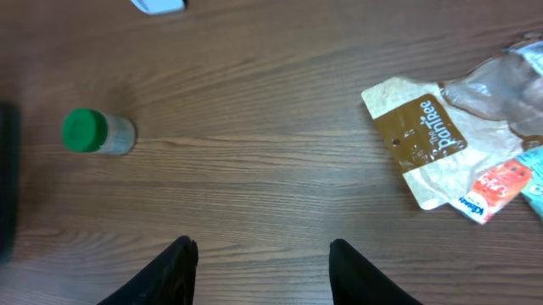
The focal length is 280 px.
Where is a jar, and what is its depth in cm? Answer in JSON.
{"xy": [98, 132], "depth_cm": 40.1}
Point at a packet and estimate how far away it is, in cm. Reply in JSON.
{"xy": [456, 125], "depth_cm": 27.2}
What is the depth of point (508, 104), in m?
0.277
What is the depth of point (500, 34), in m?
0.331
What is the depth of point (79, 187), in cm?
50.7
